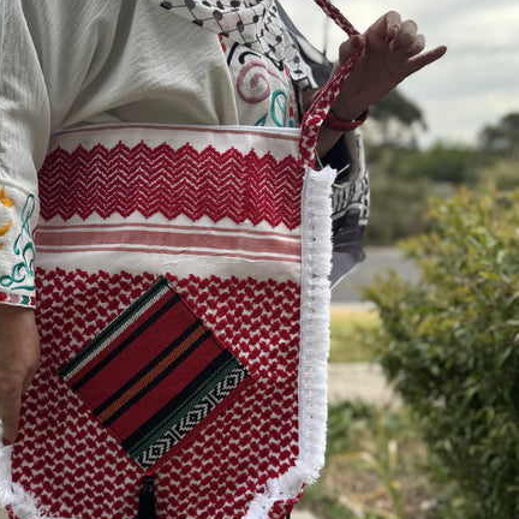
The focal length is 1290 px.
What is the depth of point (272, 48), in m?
1.653
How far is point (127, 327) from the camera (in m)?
1.552
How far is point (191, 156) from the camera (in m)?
1.562
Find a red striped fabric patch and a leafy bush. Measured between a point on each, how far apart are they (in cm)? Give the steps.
Red striped fabric patch: at (153, 374), depth: about 155.8 cm
Leafy bush: at (464, 370), depth: about 251.1 cm
Offset across the image: about 57.7 cm
Depth offset = 251.1 - 155.8 = 95.3 cm
Distance = sqrt(offset across the image^2 + depth offset^2) = sqrt(57.7^2 + 95.3^2) = 111.4 cm
